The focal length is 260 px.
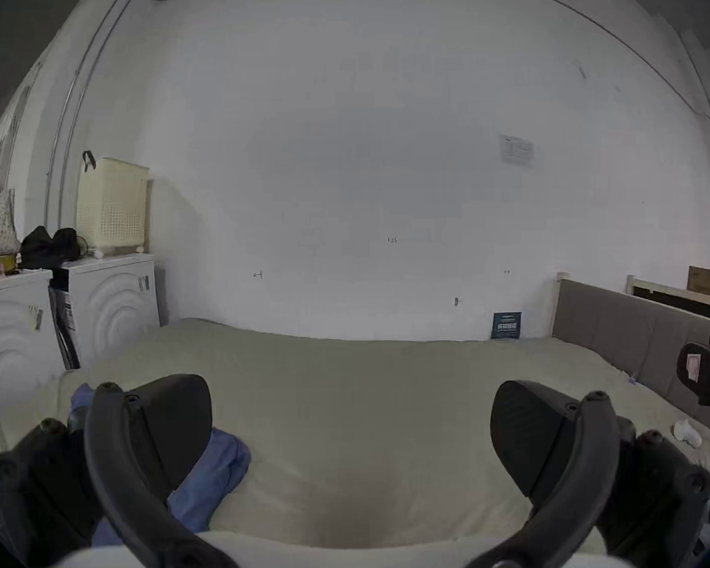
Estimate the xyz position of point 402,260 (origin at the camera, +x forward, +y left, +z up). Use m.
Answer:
(1.169, -0.220, 0.108)

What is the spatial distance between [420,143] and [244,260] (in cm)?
103.1

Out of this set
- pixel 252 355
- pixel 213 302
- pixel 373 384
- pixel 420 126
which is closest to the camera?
pixel 373 384

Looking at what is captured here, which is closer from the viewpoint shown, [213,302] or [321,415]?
[321,415]

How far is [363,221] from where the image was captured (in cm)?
114.8

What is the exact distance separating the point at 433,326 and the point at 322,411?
2.481 ft

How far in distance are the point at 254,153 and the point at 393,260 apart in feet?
2.84

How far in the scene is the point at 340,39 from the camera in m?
0.97

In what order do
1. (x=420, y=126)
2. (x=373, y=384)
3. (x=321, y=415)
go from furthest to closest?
(x=420, y=126) → (x=373, y=384) → (x=321, y=415)

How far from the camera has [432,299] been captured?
1.19 meters

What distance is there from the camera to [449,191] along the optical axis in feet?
3.64

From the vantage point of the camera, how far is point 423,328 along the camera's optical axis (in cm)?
121.6

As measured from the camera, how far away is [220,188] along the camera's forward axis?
1144 millimetres

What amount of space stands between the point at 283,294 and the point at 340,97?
3.353ft

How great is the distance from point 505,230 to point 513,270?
0.21m

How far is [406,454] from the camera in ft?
1.59

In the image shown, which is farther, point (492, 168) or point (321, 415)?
point (492, 168)

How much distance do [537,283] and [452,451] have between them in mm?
1081

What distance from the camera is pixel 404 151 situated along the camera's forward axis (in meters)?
1.08

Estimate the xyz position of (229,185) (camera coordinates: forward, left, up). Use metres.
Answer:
(1.140, 0.638, 0.490)

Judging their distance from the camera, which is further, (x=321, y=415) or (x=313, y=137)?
(x=313, y=137)

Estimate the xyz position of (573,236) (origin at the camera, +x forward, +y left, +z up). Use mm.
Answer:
(1107, -1251, 240)

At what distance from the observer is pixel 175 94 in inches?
41.08
